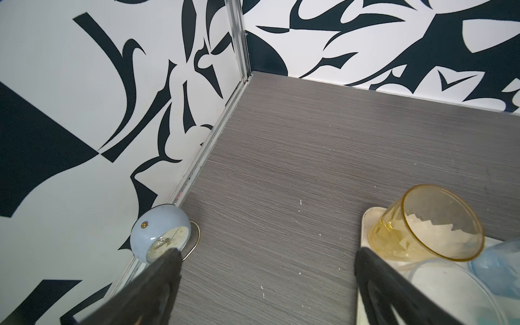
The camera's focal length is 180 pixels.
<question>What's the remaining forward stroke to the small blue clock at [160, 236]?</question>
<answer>about 0.134 m</answer>
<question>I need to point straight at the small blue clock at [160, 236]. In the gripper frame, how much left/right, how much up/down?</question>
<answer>0.157 m to the left, then 0.137 m down</answer>
